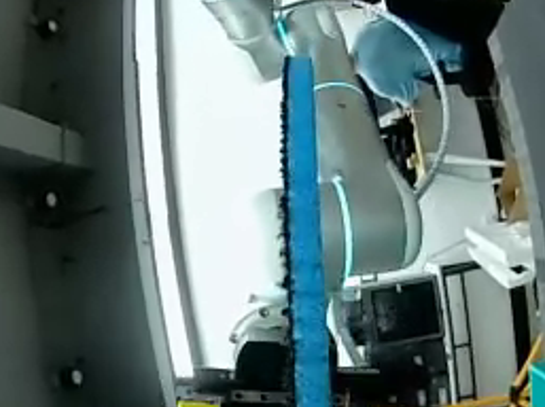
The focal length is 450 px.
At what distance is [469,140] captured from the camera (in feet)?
9.733

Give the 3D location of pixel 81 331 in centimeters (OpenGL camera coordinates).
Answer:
(-148.0, -91.5, -310.4)

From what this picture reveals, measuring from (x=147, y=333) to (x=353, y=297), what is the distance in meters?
1.492

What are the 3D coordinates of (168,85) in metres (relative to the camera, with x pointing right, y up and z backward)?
(-0.862, 0.986, -3.559)

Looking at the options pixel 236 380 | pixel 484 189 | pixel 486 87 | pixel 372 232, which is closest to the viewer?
pixel 236 380

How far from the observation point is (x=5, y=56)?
8.968ft

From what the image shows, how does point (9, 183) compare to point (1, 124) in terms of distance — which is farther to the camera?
point (9, 183)

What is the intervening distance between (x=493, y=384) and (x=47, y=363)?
319.7 cm

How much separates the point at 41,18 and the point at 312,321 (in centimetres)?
397.3

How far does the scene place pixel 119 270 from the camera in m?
3.117

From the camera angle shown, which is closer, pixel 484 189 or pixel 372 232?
pixel 372 232

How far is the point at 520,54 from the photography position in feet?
2.445

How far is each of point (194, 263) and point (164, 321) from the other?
543 mm

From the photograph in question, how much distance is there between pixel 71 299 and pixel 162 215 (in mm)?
980

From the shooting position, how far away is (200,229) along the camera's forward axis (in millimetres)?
3362

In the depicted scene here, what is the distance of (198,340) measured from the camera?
10.779 ft

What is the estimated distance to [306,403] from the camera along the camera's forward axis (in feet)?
0.256

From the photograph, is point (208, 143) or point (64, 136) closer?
point (64, 136)

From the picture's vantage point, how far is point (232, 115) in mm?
3395

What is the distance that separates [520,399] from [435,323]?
705 millimetres

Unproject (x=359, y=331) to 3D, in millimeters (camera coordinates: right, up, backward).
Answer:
(529, -781, -2622)

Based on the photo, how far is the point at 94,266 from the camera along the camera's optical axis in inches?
125.02

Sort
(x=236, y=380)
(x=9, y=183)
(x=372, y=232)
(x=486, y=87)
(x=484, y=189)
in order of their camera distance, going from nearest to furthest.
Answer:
1. (x=236, y=380)
2. (x=372, y=232)
3. (x=486, y=87)
4. (x=9, y=183)
5. (x=484, y=189)
